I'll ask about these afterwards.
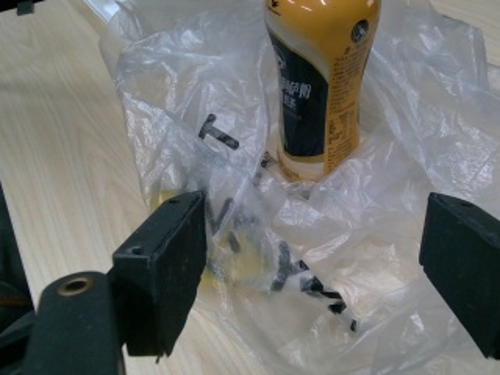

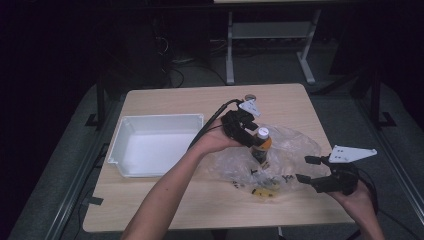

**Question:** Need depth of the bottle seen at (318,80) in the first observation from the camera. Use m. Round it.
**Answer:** About 0.17 meters

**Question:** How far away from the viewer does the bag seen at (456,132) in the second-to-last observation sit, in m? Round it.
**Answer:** About 0.16 meters

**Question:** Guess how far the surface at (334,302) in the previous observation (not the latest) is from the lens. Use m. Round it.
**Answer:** About 0.17 meters

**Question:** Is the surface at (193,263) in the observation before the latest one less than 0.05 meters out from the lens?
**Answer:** No

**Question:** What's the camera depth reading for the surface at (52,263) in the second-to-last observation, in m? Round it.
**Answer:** About 0.23 meters

